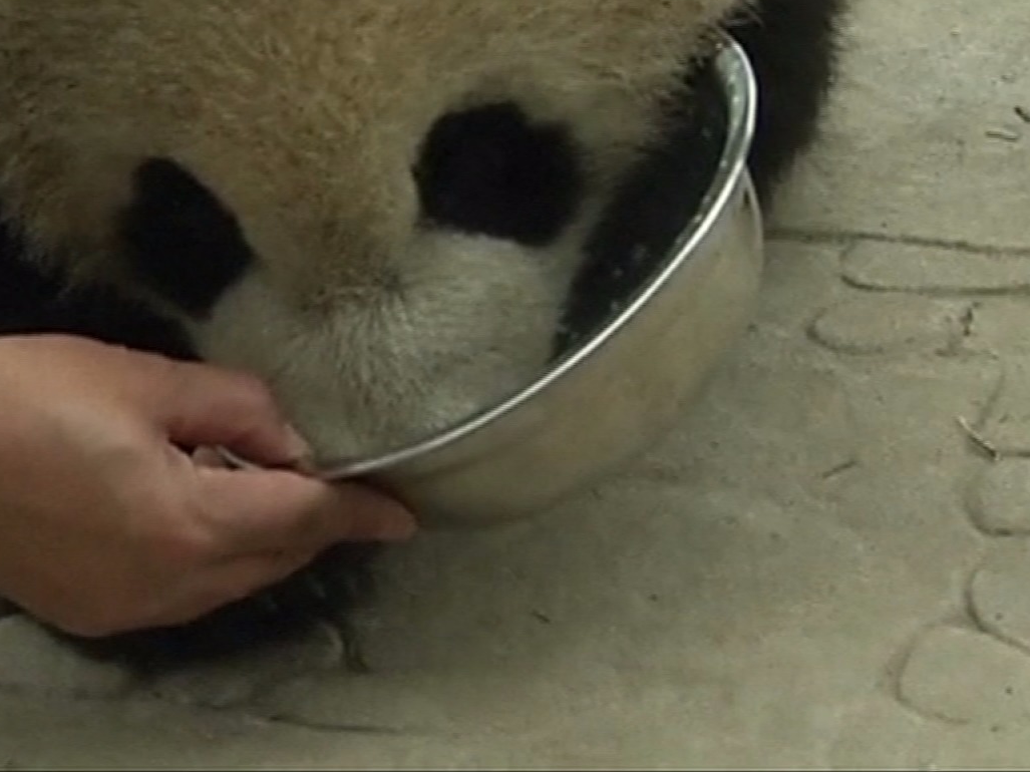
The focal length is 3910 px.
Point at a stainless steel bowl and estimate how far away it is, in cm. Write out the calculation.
Position in the image: (609, 357)
Edges: (451, 522), (751, 73)
Apparent size = √((751 - 451)² + (522 - 73)²) = 540 px
Real size ≈ 15.5 cm
Distance from the camera = focal length · real size / apparent size = 3910 · 15.5 / 540 = 112.2 cm
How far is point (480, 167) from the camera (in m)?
1.144
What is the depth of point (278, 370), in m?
1.139
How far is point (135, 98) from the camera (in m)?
1.123
